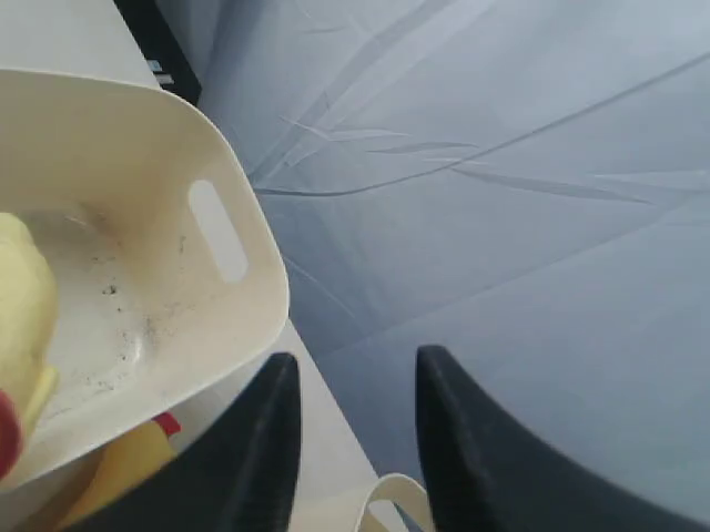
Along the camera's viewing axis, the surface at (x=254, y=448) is 80 mm out.
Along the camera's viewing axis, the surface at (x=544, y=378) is 595 mm out.
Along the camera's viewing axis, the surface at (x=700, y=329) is 512 mm out.
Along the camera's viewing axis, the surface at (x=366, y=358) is 695 mm out.
